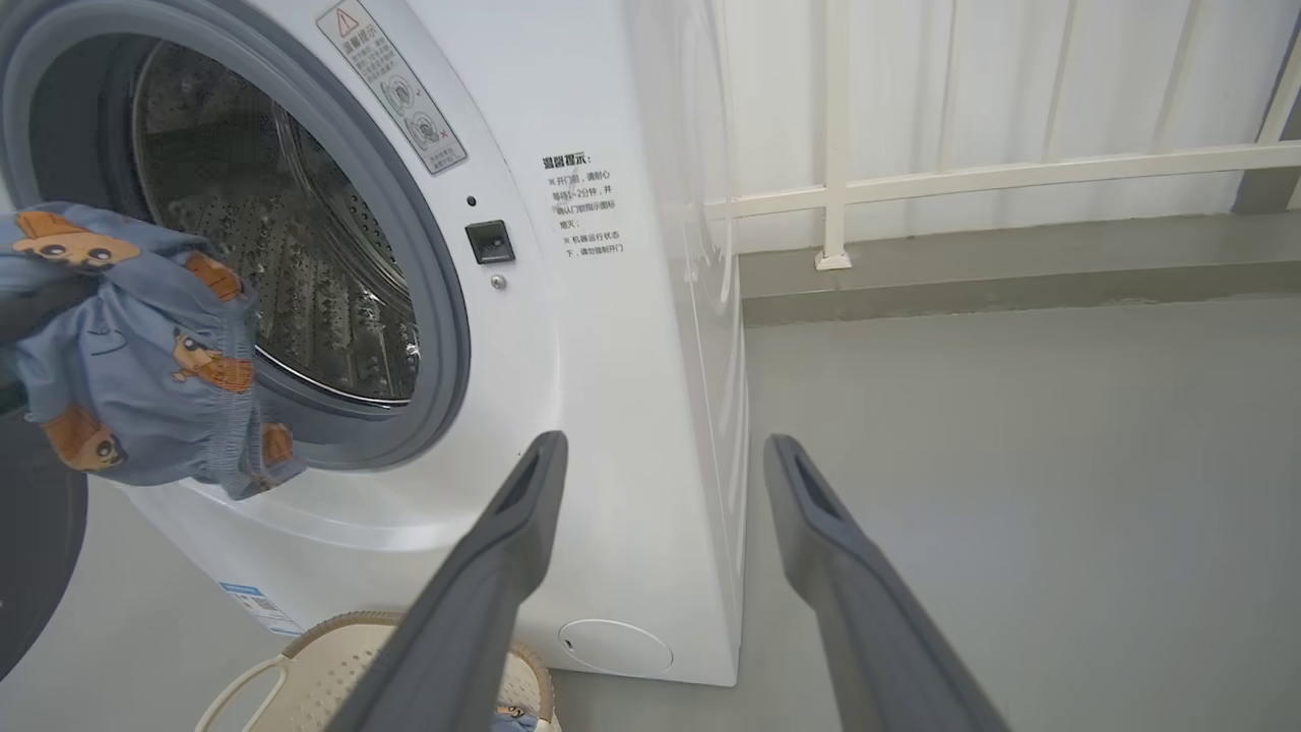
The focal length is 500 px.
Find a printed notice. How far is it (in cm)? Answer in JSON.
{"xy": [580, 179], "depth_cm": 21.2}
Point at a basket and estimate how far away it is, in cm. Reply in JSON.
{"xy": [322, 662], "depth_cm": 45.8}
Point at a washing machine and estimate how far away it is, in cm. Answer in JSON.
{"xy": [444, 161], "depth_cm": 23.7}
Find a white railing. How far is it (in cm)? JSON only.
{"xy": [779, 201], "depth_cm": 94.4}
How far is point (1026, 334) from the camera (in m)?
0.86
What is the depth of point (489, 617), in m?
0.06
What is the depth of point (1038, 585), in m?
0.49
